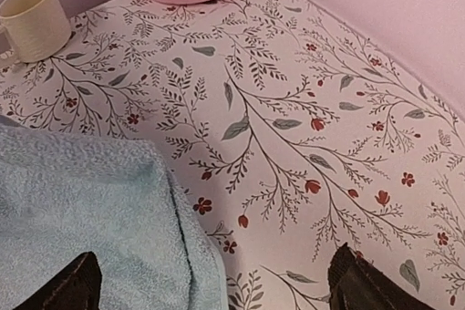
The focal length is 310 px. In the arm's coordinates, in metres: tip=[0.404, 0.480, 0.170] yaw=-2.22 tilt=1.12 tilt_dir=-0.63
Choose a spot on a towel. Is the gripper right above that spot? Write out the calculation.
Towel: at (161, 284)
Going straight down, the gripper lands at: (224, 298)
Error right in the image ≈ -0.052 m
Error up in the image ≈ 0.013 m
Image right, in the arm's axes = (cos(yaw), sin(yaw)) = (cos(-2.22), sin(-2.22)) = (-0.605, -0.797)
Image up, in the arm's axes = (-sin(yaw), cos(yaw)) = (0.797, -0.605)
Move = error right × image right + error up × image up = -0.052 × (-0.605, -0.797) + 0.013 × (0.797, -0.605) = (0.042, 0.034) m
New position = tip + move = (0.404, 0.480) + (0.042, 0.034) = (0.446, 0.514) m
Distance to move = √(0.042² + 0.034²) = 0.054 m
Lined up (within 0.02 m)? 0.054 ≥ 0.02, so no
